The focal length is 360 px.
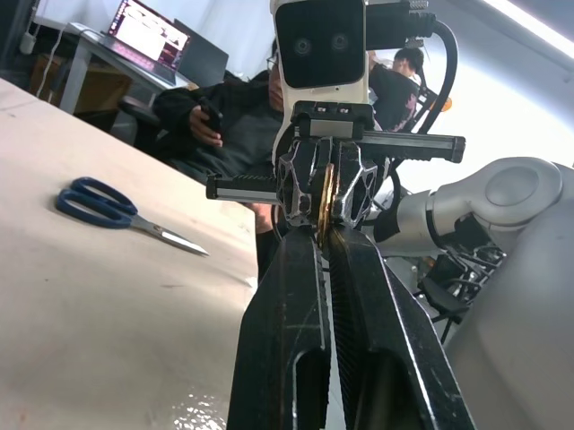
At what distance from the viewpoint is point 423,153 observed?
17.3 centimetres

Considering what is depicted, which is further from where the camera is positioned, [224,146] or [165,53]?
[165,53]

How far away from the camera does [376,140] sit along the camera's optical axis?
0.553ft

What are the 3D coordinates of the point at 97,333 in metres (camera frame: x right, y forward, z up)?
(-0.144, 0.266, -0.089)

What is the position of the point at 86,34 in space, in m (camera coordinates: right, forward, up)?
(-0.729, 1.266, 0.663)

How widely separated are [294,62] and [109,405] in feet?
0.79

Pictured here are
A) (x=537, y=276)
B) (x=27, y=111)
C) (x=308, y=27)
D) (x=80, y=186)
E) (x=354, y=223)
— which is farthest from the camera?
(x=27, y=111)

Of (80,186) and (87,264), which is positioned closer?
(87,264)

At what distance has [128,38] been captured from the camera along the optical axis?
1470 millimetres

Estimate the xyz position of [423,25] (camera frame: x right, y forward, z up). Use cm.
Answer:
(6.9, 17.6, 9.7)

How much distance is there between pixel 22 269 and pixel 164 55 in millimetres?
1496

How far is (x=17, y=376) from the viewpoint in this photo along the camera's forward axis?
211mm

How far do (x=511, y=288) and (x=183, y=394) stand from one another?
24.6cm

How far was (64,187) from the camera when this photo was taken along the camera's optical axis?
15.53 inches

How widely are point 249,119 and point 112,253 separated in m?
0.75

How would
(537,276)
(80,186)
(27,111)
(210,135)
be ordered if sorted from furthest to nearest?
(210,135)
(27,111)
(80,186)
(537,276)

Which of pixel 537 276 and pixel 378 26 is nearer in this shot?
pixel 378 26

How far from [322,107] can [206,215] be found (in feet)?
1.30

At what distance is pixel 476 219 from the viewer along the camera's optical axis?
28.3 cm

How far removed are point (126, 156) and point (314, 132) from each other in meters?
0.47

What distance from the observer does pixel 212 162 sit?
1.02 metres

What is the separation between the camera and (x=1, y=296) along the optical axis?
24.7 cm

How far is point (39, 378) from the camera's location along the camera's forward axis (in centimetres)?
21.7
